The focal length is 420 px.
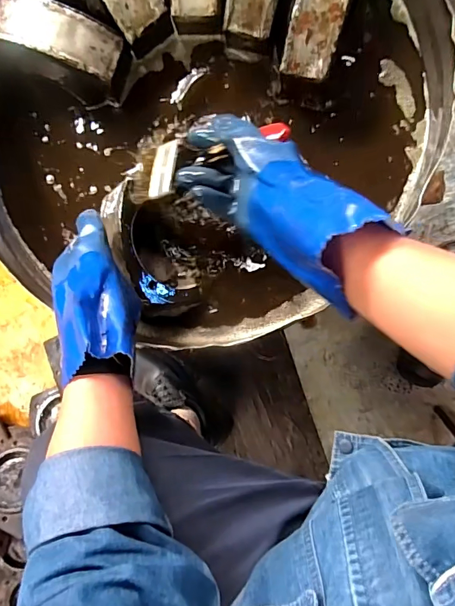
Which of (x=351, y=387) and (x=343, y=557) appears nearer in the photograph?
(x=343, y=557)

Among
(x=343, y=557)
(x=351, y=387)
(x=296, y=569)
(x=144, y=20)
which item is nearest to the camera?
(x=343, y=557)

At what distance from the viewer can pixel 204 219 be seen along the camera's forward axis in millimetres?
566

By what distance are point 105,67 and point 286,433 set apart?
2.307 ft

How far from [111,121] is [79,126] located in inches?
1.79

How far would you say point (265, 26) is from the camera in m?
0.512

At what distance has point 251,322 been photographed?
0.558 meters

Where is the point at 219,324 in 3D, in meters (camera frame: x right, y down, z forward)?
(-0.011, 0.031, 0.566)

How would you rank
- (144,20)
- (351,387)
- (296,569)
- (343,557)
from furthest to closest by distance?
1. (351,387)
2. (144,20)
3. (296,569)
4. (343,557)

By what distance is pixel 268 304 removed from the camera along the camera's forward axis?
0.558m

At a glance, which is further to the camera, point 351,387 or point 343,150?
point 351,387

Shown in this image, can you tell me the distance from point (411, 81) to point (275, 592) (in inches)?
22.76

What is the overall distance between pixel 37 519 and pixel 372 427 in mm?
688

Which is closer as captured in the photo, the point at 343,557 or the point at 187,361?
the point at 343,557

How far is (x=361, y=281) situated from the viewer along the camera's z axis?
32.8cm

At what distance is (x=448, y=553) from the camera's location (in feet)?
0.682

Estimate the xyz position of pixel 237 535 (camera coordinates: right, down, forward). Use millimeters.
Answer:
(10, 238, 416)

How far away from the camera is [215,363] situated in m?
0.871

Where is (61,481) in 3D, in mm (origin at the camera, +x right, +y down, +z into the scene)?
(-132, 144, 326)

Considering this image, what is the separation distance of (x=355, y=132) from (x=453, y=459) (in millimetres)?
405

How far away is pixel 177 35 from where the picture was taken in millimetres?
571

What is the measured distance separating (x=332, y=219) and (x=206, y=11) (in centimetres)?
38.2

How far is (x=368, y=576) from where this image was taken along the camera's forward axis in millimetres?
237
